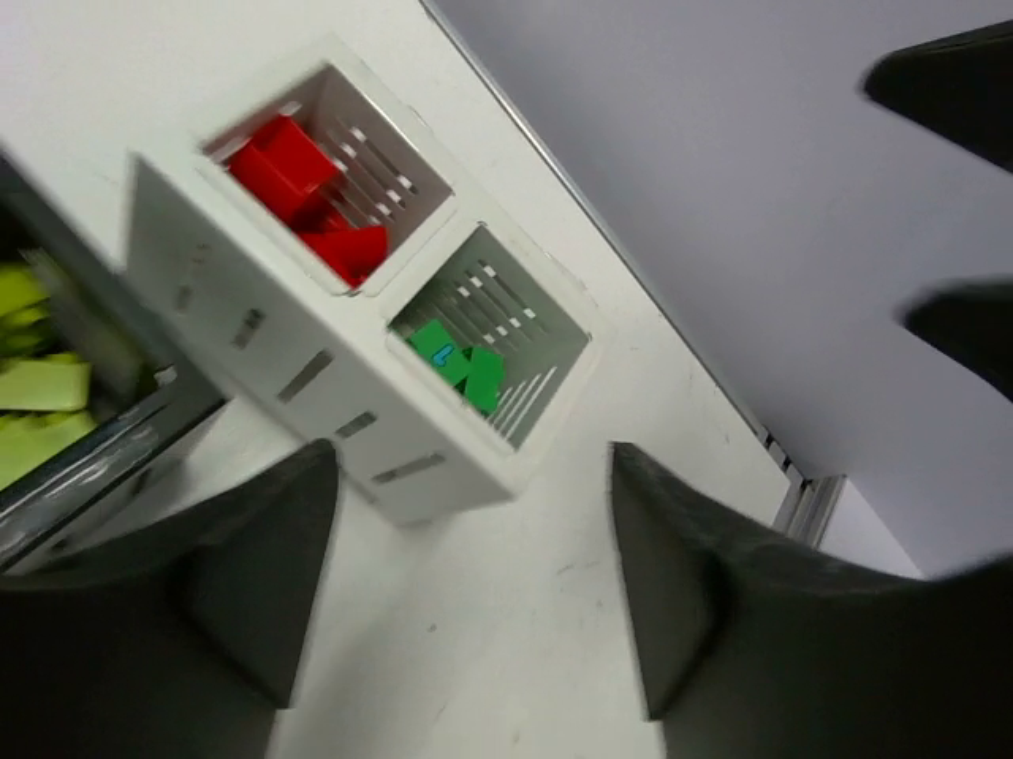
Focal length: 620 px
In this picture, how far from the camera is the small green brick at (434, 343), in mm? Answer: 298 mm.
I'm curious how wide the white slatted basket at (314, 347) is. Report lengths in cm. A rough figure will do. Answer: Around 19 cm, I'd say.
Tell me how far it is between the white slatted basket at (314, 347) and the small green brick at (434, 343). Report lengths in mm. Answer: Straight line: 67 mm.
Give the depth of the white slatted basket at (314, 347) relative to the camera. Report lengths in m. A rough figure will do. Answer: Close to 0.25 m.
